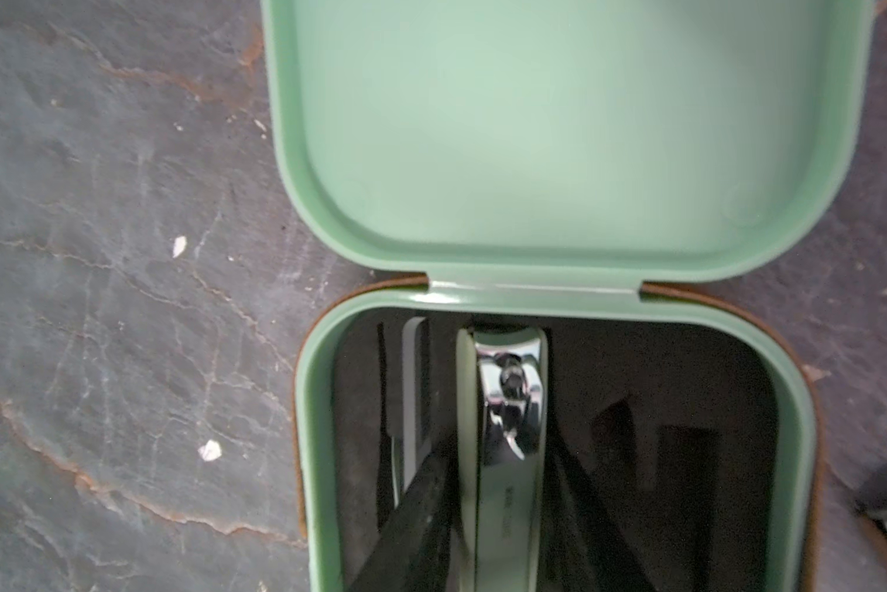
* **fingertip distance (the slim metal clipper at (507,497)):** 12 millimeters
